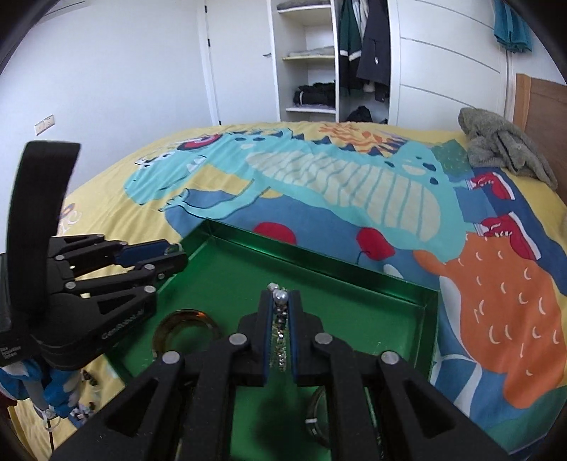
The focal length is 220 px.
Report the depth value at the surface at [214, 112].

2.082 metres

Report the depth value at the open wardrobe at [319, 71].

1.359 metres

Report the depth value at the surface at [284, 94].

1.235 metres

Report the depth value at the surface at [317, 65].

1.328 metres

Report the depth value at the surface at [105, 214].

0.393 metres

